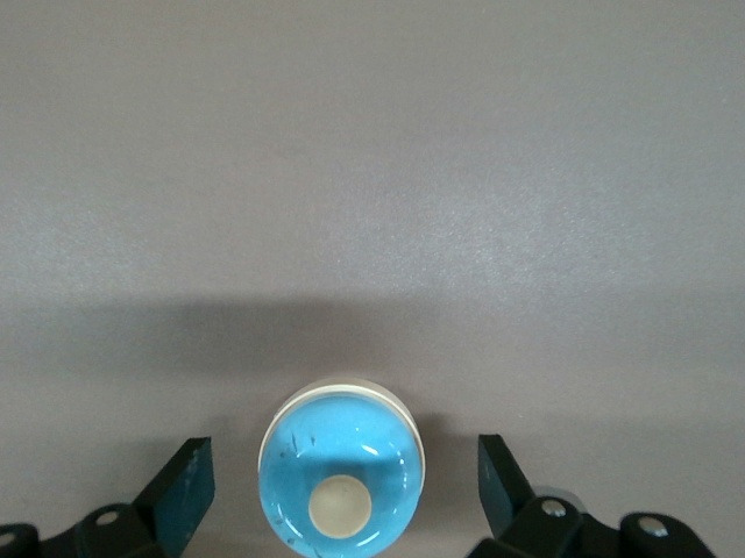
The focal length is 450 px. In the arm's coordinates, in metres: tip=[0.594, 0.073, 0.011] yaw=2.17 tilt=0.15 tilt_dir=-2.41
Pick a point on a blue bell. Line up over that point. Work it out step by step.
Blue bell: pixel (340, 489)
Spot straight below the gripper: (345, 444)
Error right in the image: about 0.000 m
Error up in the image: about -0.007 m
Image right, in the arm's axes = (cos(yaw), sin(yaw)) = (cos(2.17), sin(2.17)) = (-0.564, 0.826)
Image up, in the arm's axes = (-sin(yaw), cos(yaw)) = (-0.826, -0.564)
Move = error right * image right + error up * image up = 0.000 * (-0.564, 0.826) + (-0.007) * (-0.826, -0.564) = (0.006, 0.004) m
Target = tip + move = (0.594, 0.073) + (0.006, 0.004) = (0.600, 0.077) m
Length of the move = sqrt(0.006^2 + 0.004^2) = 0.007 m
Lined up already (within 0.02 m)? 0.007 < 0.02, so yes
